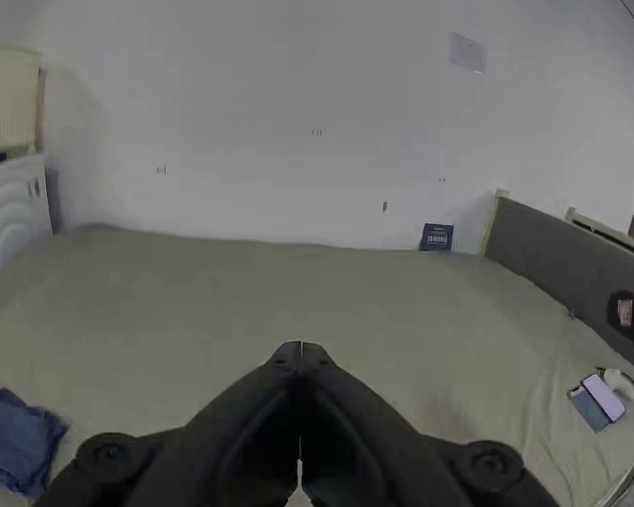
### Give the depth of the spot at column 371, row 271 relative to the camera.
Roughly 38.4 inches.

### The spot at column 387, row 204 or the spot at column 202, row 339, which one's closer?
The spot at column 202, row 339.

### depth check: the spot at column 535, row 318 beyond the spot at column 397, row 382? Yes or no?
Yes.

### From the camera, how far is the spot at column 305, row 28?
Roughly 33.2 inches.

